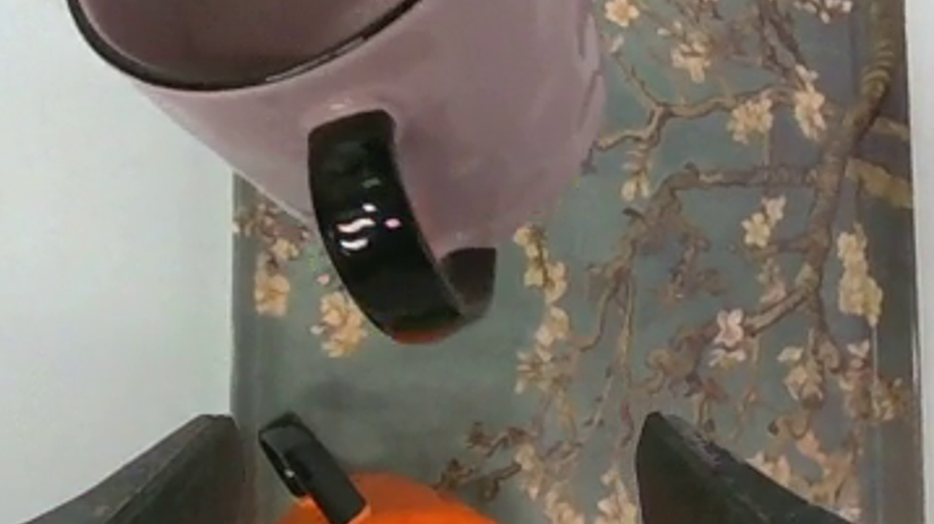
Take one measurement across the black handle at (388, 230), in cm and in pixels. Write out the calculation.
True size ≈ 4.0 cm
Opposite edges: (314, 133), (460, 323)
Size in the image = sqrt((460 - 314)^2 + (323 - 133)^2) = 240 px
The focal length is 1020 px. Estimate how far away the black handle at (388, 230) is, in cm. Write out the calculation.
Depth = focal length * true size / size in the image = 1020 * 4.0 / 240 = 17.0 cm
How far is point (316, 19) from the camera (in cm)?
24.6
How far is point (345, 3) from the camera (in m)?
0.247
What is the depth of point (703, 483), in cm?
11.8
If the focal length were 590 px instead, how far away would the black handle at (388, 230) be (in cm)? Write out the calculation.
Depth = focal length * true size / size in the image = 590 * 4.0 / 240 = 9.8 cm
